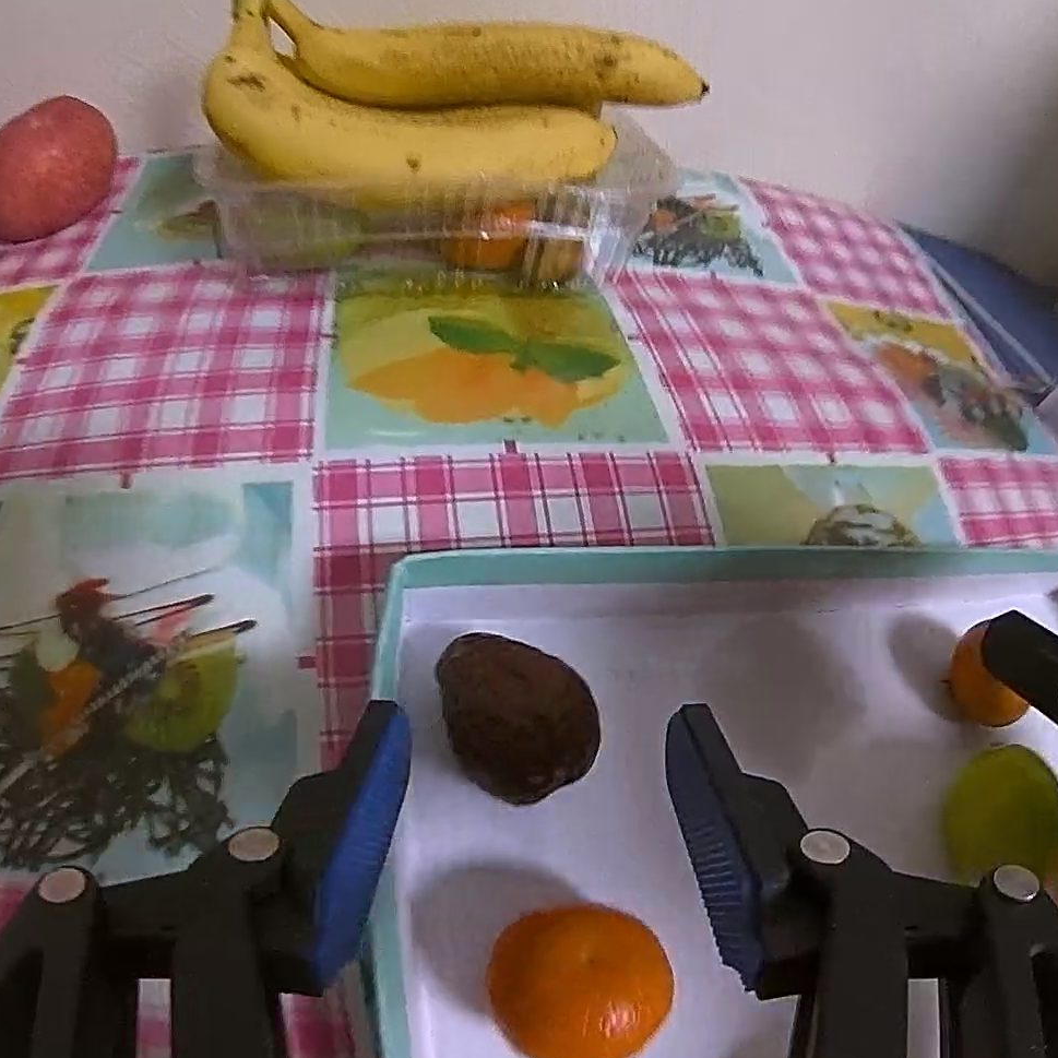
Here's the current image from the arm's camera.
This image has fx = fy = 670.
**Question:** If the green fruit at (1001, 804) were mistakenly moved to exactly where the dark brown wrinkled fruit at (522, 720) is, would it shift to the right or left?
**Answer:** Left.

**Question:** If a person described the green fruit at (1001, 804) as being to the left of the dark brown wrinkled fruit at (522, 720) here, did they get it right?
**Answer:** No.

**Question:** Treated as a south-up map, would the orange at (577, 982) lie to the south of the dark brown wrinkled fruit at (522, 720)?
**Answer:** No.

